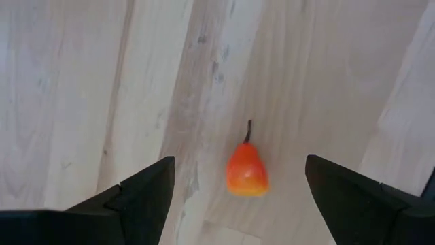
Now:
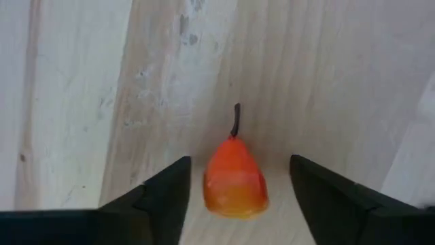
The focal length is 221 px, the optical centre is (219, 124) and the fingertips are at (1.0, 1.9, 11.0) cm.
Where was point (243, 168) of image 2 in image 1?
[252, 163]
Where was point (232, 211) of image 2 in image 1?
[244, 190]
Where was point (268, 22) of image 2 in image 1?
[271, 67]
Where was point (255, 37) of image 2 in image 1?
[262, 76]
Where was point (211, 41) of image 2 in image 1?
[233, 78]
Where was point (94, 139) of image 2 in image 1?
[152, 141]
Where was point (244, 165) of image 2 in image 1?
[253, 161]
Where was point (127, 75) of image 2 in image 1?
[176, 100]
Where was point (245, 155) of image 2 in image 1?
[254, 154]
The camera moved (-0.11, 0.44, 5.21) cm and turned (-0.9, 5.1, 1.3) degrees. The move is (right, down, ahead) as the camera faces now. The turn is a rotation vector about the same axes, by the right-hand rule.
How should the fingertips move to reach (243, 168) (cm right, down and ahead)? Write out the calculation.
Match in image 1: (252, 163)
Lens distortion: small
Without the rotation = (252, 163) rotated by (0.9, -5.1, -1.3) degrees = (233, 159)
Shift in x = 233 - 243 = -10 px
Pixels from centre = 233 - 219 = 14 px
Depth = (focal length * move right - pixels from centre * move ahead) / shift = (221 * (-0.11) - 14 * 5.21) / (-10) = (-24.31 - 72.94) / (-10) = -97.25 / (-10) = 9.7 cm
Right of the camera = (x - centre x) * depth / focal length = (243 - 219) * 9.7 / 221 = 1.1 cm
Down from the camera = (y - centre y) * depth / focal length = (168 - 124) * 9.7 / 221 = 1.9 cm
From the fingertips = (right, down, depth) - fingertips = (1.1, 1.9, 9.7) - (1.0, 1.9, 11.0) = (0.1, 0.0, -1.3) cm
Between the fingers? yes
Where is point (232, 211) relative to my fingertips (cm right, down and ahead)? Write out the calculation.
Match in image 1: (244, 190)
Lens distortion: small
Without the rotation = (244, 190) rotated by (0.9, -5.1, -1.3) degrees = (226, 185)
Shift in y = 185 - 211 = -26 px
Pixels from centre = 185 - 124 = 61 px
Depth = (focal length * move down - pixels from centre * move ahead) / shift = (221 * 0.44 - 61 * 5.21) / (-26) = (97.24 - 317.81) / (-26) = -220.57 / (-26) = 8.5 cm
Right of the camera = (x - centre x) * depth / focal length = (232 - 219) * 8.5 / 221 = 0.5 cm
Down from the camera = (y - centre y) * depth / focal length = (211 - 124) * 8.5 / 221 = 3.3 cm
From the fingertips = (right, down, depth) - fingertips = (0.5, 3.3, 8.5) - (1.0, 1.9, 11.0) = (-0.5, 1.4, -2.5) cm
Between the fingers? maybe
